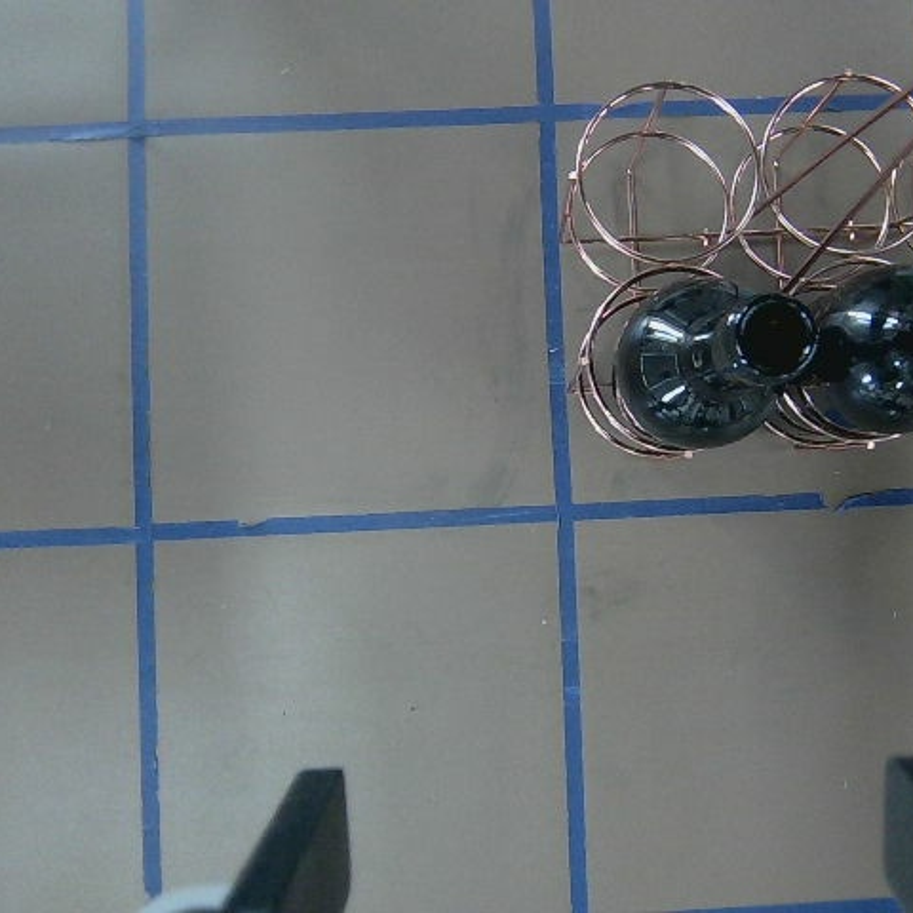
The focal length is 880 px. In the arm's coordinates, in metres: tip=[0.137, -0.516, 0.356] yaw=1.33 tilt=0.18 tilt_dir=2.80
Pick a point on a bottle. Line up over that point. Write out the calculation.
Bottle: at (906, 333)
Where the gripper would land: (557, 611)
Error right in the image ≈ 0.130 m
Error up in the image ≈ 0.119 m
Image right, in the arm's axes = (cos(yaw), sin(yaw)) = (cos(1.33), sin(1.33)) = (0.238, 0.971)
Image up, in the arm's axes = (-sin(yaw), cos(yaw)) = (-0.971, 0.238)
Move = error right × image right + error up × image up = 0.130 × (0.238, 0.971) + 0.119 × (-0.971, 0.238) = (-0.085, 0.155) m
Goal = tip + move = (0.137, -0.516) + (-0.085, 0.155) = (0.052, -0.361) m
Length of the move = √((-0.085)² + 0.155²) = 0.177 m
Already lined up (within 0.02 m)? 0.177 ≥ 0.02, so no
